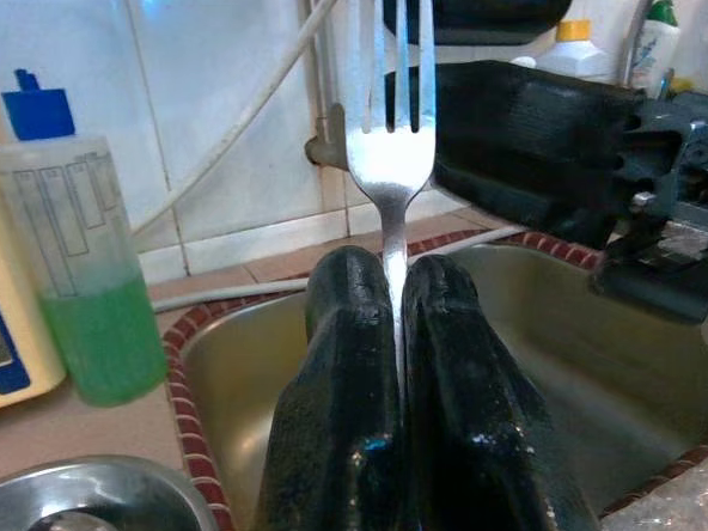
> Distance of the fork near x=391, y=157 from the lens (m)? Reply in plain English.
0.127 meters or so.
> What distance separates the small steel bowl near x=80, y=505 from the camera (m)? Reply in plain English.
Estimated at 0.234 meters.
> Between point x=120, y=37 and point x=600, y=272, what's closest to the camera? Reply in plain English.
The closer one is point x=600, y=272.
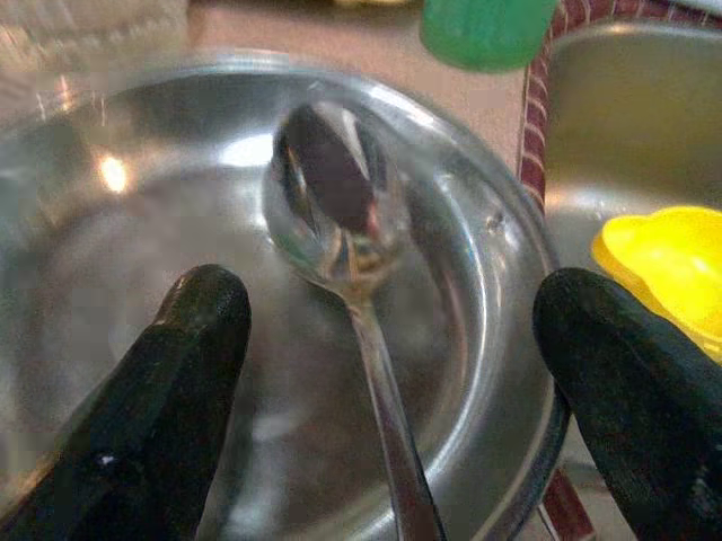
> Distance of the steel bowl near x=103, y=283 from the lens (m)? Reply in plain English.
0.131 meters or so.
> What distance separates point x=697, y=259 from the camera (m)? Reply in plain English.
Estimated at 0.302 meters.
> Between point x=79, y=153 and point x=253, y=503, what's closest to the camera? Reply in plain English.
The closer one is point x=253, y=503.
